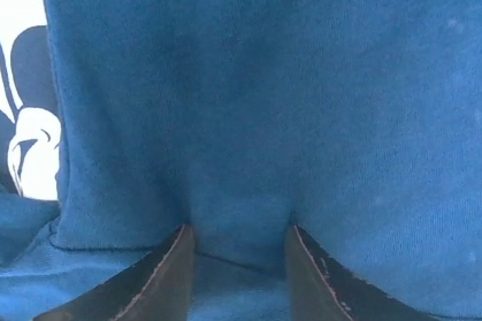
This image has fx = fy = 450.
forward fingertip travel left to the blue cloth at pixel (374, 75) (cm)	2
side offset from the fingertips to the blue cloth at pixel (374, 75) (cm; use signs: + is right)	4
